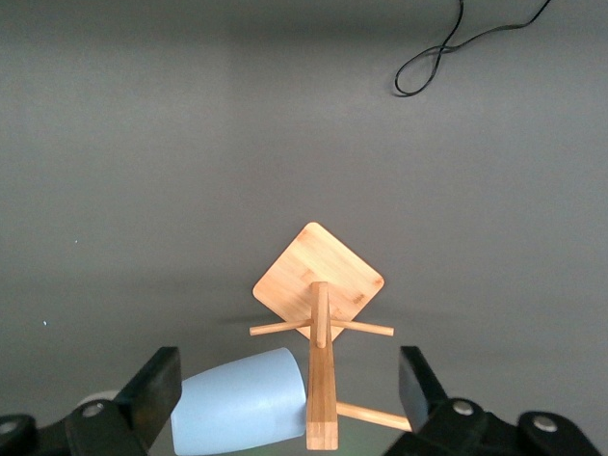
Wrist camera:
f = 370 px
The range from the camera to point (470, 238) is 23.8 inches.
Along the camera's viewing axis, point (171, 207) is 23.8 inches out.
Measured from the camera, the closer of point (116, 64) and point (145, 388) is point (145, 388).
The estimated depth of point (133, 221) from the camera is 24.0 inches.
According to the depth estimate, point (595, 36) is 21.5 inches from the camera.
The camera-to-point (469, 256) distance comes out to 24.0 inches.
